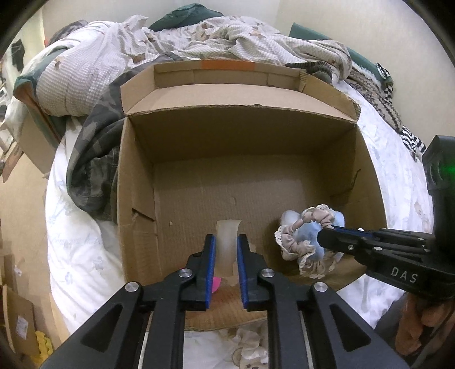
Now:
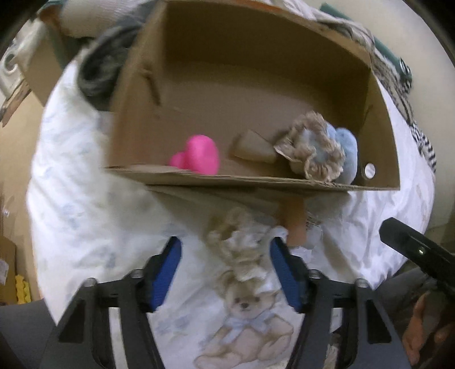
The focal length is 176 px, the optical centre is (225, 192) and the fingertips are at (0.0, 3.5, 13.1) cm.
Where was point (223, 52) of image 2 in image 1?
[203, 149]
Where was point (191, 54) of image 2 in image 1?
[172, 156]
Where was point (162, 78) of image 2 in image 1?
[151, 196]
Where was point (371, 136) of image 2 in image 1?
[359, 201]
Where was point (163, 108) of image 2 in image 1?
[159, 225]
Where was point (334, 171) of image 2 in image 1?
[328, 266]
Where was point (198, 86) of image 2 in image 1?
[187, 193]
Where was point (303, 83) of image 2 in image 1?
[289, 155]
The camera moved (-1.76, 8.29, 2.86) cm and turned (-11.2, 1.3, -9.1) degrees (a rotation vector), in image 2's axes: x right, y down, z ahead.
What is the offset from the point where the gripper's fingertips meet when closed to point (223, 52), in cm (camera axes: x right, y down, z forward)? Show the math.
In image 1: (203, 149)
Lens distortion: too large to triangulate
Depth ≈ 17.3 cm
Right of the camera ≈ -0.3 cm
Down from the camera ≈ -18.3 cm
Offset = (right, down, depth) - fingertips = (-0.3, -18.3, 17.3) - (0.0, 3.5, 13.1) = (-0.3, -21.8, 4.2) cm
Would closing now pinch that exact spot? no
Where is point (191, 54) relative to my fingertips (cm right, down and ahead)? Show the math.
In image 1: (172, 156)
Lens distortion: too large to triangulate
Depth ≈ 17.4 cm
Right of the camera ≈ -4.5 cm
Down from the camera ≈ -18.3 cm
Offset = (right, down, depth) - fingertips = (-4.5, -18.3, 17.4) - (0.0, 3.5, 13.1) = (-4.5, -21.8, 4.3) cm
Would closing now pinch that exact spot? no
